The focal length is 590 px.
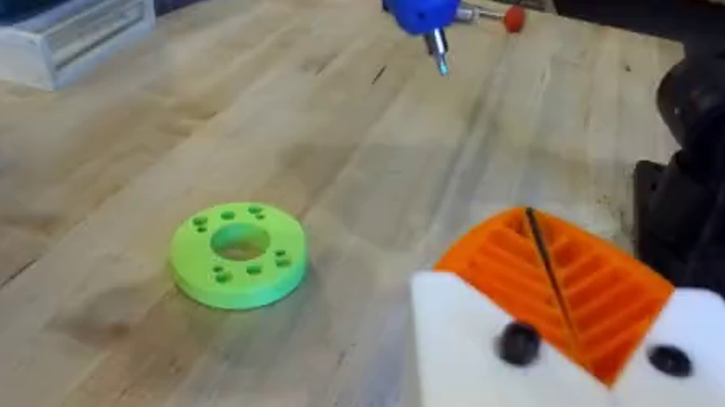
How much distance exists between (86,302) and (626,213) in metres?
0.412

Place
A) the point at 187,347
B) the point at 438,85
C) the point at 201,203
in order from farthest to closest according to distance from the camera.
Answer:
the point at 438,85
the point at 201,203
the point at 187,347

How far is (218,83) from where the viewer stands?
23.82 inches

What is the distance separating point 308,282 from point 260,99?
0.837 feet

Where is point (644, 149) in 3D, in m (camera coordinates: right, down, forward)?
(0.281, -0.053, 0.578)

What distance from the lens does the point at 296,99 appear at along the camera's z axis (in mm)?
593

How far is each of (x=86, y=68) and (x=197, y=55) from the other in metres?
0.110

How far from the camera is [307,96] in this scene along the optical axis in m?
0.601

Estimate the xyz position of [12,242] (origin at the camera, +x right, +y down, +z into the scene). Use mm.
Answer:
(-232, 26, 401)

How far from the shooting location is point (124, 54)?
635mm

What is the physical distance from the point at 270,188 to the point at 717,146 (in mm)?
315

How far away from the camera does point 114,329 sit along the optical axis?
350mm

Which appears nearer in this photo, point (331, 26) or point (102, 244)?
point (102, 244)

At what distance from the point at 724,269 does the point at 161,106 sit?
0.486 metres

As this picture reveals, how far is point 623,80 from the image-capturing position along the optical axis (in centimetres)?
71.0

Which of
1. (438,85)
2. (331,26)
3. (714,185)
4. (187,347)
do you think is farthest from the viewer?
(331,26)

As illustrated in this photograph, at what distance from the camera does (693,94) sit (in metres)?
0.367

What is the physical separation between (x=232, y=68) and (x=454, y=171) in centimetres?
27.1

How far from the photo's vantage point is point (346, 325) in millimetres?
367

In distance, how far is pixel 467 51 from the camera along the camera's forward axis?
736mm

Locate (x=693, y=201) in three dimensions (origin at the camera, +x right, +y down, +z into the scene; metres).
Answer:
(0.234, -0.001, 0.409)

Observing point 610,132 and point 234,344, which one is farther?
point 610,132

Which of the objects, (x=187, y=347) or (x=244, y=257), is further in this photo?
(x=244, y=257)
